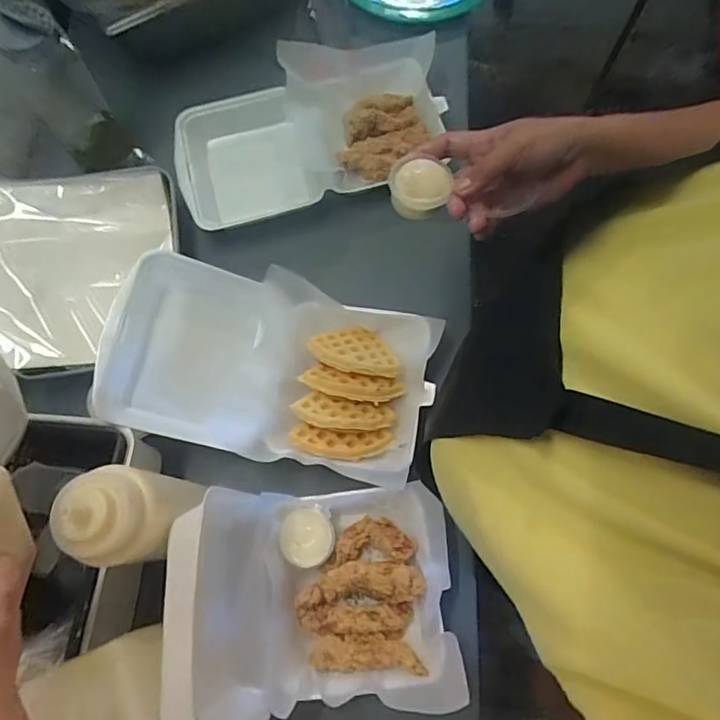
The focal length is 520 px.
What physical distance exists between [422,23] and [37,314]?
25.65 inches

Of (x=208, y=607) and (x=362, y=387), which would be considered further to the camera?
(x=362, y=387)

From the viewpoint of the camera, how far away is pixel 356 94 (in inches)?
27.97

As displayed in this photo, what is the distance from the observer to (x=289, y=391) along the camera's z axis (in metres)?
0.580

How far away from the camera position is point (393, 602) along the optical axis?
1.693 feet

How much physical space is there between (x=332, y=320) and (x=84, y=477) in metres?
0.312

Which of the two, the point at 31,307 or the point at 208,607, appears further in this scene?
the point at 31,307

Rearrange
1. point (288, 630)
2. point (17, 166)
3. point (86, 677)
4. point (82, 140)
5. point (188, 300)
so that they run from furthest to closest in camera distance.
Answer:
point (17, 166) > point (82, 140) > point (188, 300) > point (288, 630) > point (86, 677)

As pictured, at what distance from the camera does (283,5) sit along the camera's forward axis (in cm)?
72.5

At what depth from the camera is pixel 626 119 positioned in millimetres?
416

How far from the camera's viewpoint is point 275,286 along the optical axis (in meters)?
0.591

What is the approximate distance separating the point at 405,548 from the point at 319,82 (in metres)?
0.592

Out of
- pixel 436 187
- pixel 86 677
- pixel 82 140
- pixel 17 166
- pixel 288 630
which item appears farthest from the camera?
pixel 17 166

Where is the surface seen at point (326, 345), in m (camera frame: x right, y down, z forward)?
(-0.038, -0.016, 0.581)

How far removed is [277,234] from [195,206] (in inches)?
4.19

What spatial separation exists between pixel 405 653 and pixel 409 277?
0.397 meters

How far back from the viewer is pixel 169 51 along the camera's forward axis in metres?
0.698

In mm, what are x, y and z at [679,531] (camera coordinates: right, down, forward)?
(121, 65, 196)

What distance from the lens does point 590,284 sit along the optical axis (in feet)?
0.946

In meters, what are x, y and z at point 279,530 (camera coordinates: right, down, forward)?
(-0.084, 0.177, 0.536)

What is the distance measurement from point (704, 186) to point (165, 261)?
1.574 ft

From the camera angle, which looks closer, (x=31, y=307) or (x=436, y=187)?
(x=436, y=187)

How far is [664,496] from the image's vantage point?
0.206m
